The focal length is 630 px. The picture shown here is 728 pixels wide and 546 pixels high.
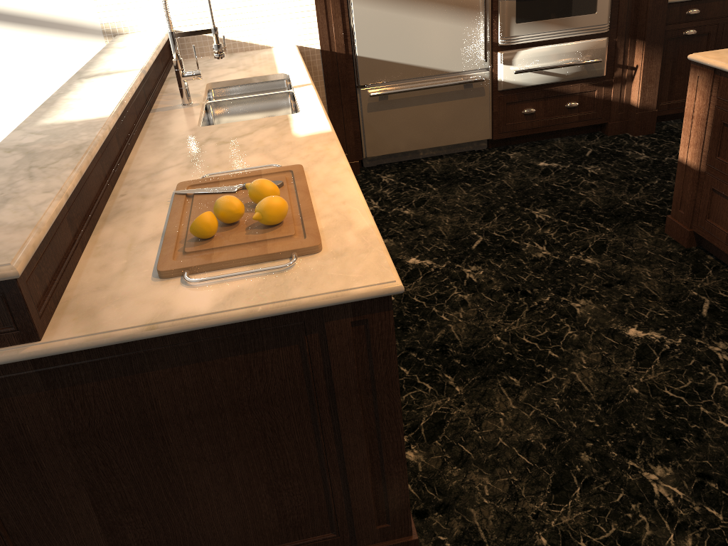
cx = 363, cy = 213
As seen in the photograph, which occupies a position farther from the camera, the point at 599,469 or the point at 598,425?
the point at 598,425

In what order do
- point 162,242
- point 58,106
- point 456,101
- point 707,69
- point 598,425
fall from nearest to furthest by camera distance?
1. point 162,242
2. point 598,425
3. point 58,106
4. point 707,69
5. point 456,101

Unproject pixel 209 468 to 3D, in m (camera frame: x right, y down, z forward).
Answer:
(-0.37, 0.61, 1.50)

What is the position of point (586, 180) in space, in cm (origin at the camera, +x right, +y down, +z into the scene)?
(136, -20, 385)

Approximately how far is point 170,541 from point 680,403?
1.69m

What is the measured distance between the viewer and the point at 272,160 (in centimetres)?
207

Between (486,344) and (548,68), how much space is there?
229 cm

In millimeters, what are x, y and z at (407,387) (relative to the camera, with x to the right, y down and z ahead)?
(162, 651, 2357)

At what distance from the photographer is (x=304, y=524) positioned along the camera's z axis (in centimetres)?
163

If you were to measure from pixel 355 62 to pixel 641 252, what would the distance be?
204 cm

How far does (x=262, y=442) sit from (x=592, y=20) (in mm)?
3623

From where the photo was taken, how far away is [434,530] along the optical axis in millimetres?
1812

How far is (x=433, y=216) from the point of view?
142 inches

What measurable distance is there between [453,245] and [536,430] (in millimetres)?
1308

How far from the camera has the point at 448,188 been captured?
394cm

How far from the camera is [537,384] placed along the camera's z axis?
7.57ft

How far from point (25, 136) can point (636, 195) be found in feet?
10.2

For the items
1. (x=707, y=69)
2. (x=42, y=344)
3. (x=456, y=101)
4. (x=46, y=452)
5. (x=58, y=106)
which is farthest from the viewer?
(x=456, y=101)

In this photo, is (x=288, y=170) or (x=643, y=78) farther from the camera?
(x=643, y=78)

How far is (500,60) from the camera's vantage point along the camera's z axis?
413 cm

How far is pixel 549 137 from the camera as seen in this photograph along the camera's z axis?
4550 mm

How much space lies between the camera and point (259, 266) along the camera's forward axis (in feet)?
4.73

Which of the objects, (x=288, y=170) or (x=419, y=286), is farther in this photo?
(x=419, y=286)
